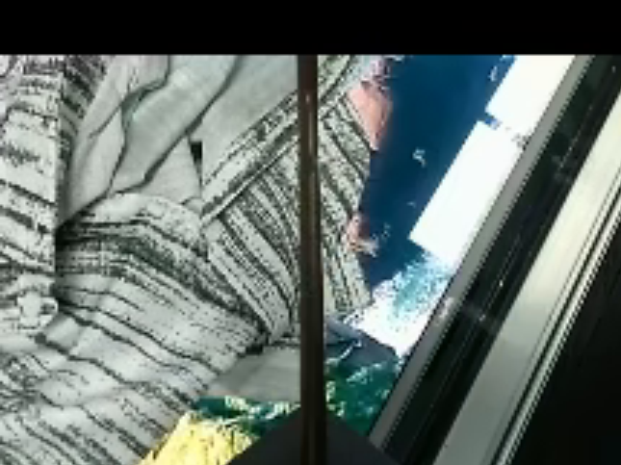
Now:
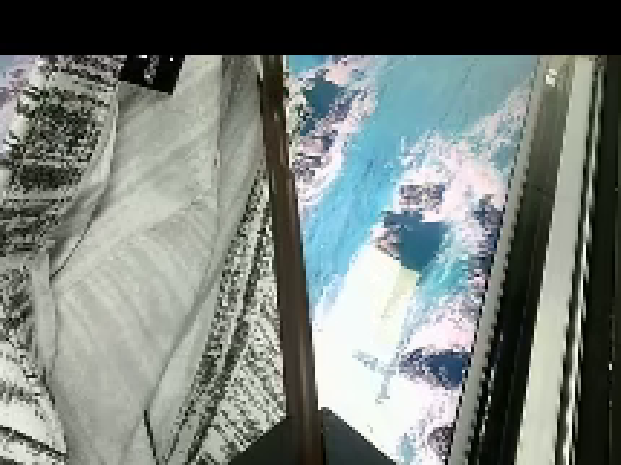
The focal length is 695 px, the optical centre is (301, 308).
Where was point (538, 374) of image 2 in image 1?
out of view
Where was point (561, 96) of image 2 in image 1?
out of view
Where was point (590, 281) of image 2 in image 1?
out of view
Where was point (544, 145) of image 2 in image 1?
out of view
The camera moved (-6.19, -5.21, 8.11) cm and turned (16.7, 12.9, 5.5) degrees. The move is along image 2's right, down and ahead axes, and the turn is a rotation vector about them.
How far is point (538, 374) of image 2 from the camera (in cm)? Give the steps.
Same point in image 1: out of view, so can't triangulate
Depth ≈ 48.6 cm
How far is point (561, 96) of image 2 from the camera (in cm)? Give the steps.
Same point in image 1: out of view, so can't triangulate
Depth ≈ 73.6 cm
